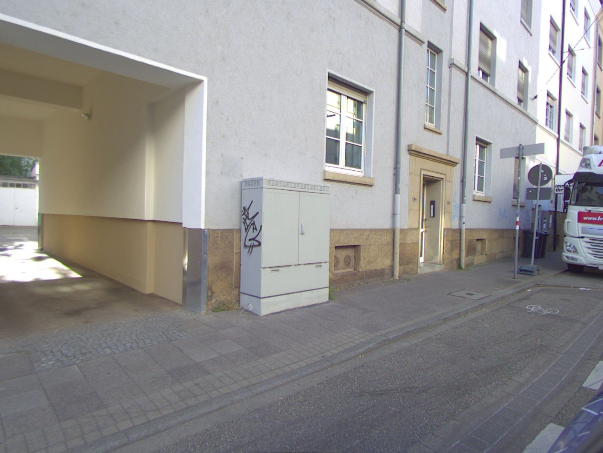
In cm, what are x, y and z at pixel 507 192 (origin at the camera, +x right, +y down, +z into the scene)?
(731, -117, 1345)

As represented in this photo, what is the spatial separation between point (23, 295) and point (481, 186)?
12.7m

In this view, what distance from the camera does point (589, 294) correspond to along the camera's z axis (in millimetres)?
7848

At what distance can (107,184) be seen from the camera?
7.53 metres

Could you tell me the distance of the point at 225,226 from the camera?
5352 millimetres

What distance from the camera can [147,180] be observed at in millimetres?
6159

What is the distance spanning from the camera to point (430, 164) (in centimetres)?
946

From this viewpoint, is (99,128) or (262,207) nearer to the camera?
(262,207)

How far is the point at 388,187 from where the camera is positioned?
820 centimetres

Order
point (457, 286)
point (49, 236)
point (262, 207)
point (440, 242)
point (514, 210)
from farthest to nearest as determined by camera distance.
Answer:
point (514, 210) > point (49, 236) > point (440, 242) > point (457, 286) > point (262, 207)

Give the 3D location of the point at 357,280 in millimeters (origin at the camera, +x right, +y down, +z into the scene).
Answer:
(1119, 1027, 7462)

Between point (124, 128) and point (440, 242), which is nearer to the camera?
point (124, 128)

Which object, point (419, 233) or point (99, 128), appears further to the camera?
point (419, 233)

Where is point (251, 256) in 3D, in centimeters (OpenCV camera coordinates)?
(-71, 42, 531)

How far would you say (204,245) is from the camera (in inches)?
199

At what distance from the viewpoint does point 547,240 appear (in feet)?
49.2

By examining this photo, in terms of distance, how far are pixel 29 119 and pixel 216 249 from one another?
1088 cm

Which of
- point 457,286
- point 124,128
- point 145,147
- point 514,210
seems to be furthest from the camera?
point 514,210

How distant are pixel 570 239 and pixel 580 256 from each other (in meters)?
0.56

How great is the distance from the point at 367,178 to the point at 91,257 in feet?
21.2

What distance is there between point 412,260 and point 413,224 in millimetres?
829

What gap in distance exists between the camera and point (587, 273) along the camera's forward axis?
36.6ft

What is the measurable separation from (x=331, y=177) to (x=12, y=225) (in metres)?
24.2
